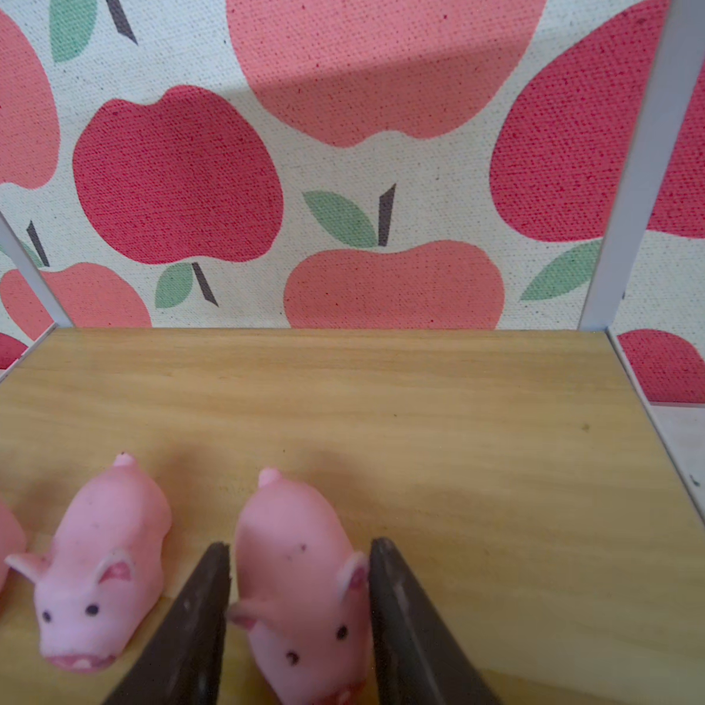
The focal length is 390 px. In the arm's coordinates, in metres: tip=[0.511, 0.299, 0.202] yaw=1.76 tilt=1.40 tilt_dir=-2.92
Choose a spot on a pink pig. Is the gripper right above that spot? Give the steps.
Pink pig: pixel (302, 608)
Where the gripper would land: (293, 560)
Gap right in the image ≈ 0.002 m
Gap up in the image ≈ -0.011 m
Image right, in the arm's axes = (cos(yaw), sin(yaw)) = (cos(1.76), sin(1.76)) = (-0.188, 0.982)
Image up, in the arm's axes = (-sin(yaw), cos(yaw)) = (-0.982, -0.188)
Move = gap right × image right + gap up × image up = 0.002 × (-0.188, 0.982) + (-0.011) × (-0.982, -0.188) = (0.010, 0.004) m
Goal = tip + move = (0.511, 0.299) + (0.010, 0.004) = (0.521, 0.303) m
Distance to move = √(0.010² + 0.004²) = 0.011 m
Lined up (within 0.02 m)? 0.011 < 0.02, so yes
